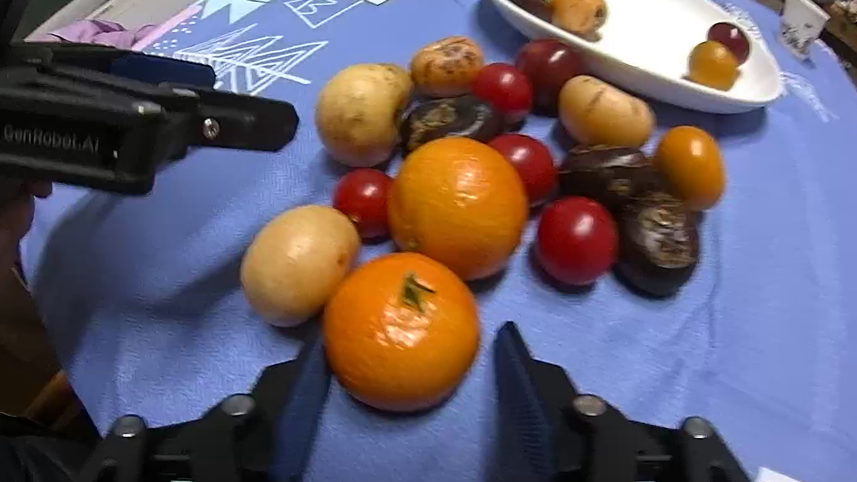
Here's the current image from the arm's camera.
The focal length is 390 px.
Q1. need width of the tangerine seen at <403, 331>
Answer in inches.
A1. 1.7in.

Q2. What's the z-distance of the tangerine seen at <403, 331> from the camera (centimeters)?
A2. 9.4cm.

